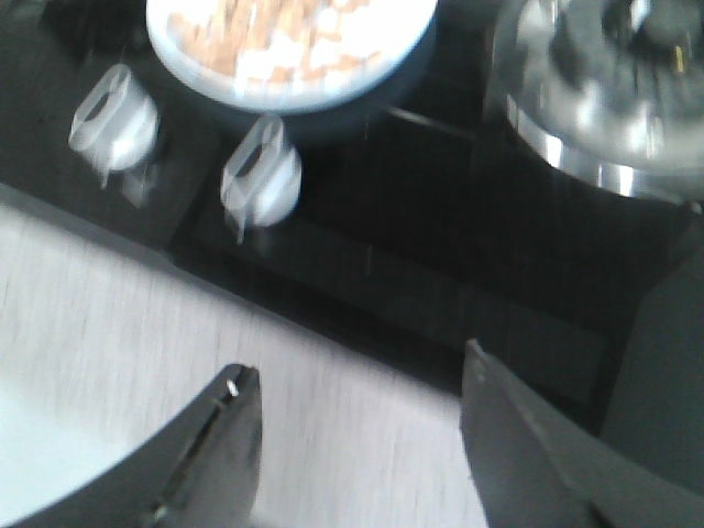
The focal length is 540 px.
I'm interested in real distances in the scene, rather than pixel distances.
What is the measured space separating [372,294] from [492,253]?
0.067m

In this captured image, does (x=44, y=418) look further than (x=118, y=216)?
No

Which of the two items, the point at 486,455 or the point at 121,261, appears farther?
the point at 121,261

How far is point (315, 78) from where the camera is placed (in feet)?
1.069

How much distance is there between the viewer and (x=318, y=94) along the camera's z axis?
32.3 centimetres

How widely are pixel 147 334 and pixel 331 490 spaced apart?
0.123m

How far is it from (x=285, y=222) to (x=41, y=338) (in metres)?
0.143

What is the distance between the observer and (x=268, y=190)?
0.955ft

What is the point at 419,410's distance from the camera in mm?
262

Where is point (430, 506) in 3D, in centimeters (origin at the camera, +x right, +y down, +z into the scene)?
(3.7, 11.5, 24.6)

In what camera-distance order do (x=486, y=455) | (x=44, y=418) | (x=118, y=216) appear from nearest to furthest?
1. (x=486, y=455)
2. (x=44, y=418)
3. (x=118, y=216)

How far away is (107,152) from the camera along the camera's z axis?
12.50 inches

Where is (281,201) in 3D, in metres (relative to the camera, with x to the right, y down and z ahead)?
(-0.037, -0.027, 0.297)

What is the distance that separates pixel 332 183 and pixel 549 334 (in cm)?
14.2

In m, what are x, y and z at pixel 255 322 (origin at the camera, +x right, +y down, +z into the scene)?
(-0.049, 0.038, 0.285)

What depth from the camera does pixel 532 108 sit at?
31.1 cm

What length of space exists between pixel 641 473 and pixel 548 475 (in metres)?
0.012

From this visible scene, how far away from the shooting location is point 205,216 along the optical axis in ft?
1.020

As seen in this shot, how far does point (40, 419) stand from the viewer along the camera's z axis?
0.899ft

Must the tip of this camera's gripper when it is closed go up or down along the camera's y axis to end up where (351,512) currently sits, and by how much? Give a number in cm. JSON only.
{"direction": "down", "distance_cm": 8.6}

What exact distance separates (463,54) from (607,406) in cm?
21.8

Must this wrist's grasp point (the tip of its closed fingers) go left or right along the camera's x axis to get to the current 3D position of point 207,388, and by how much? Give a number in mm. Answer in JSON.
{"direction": "left", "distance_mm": 29}

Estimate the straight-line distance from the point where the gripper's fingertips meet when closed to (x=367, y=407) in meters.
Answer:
0.155

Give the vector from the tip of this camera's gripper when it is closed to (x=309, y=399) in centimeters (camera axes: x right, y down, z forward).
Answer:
(-2.2, 4.1, 15.1)

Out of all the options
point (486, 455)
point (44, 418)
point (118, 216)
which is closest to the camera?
point (486, 455)

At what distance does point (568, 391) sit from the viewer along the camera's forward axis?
257 mm
